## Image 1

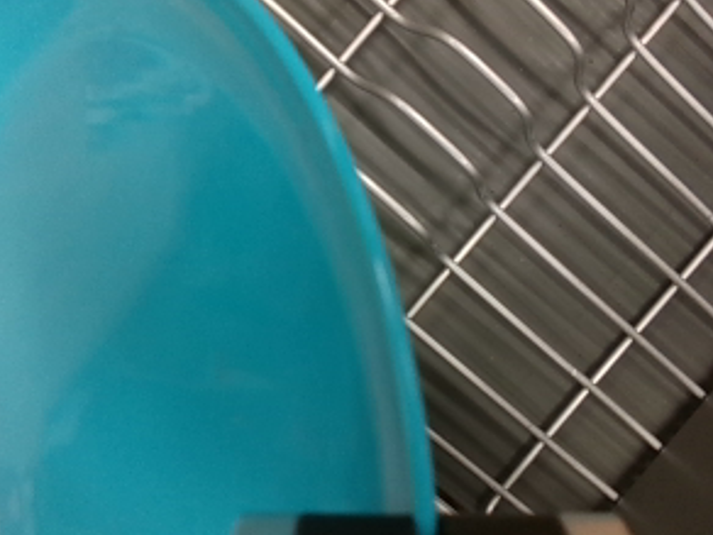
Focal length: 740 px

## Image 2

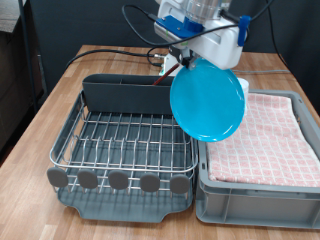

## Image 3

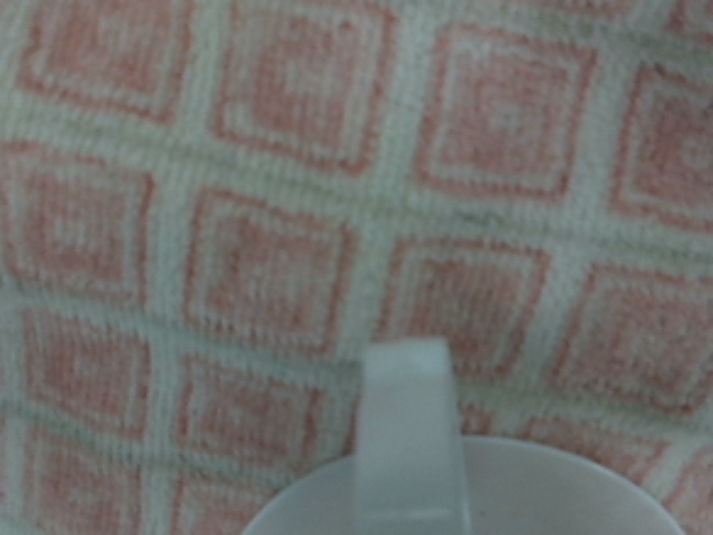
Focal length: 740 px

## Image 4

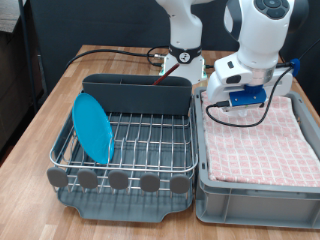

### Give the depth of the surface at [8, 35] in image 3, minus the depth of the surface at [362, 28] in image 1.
-23.6 cm

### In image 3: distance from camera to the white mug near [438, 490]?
roughly 5.9 cm

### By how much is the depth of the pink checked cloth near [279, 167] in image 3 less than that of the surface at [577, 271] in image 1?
25.8 cm

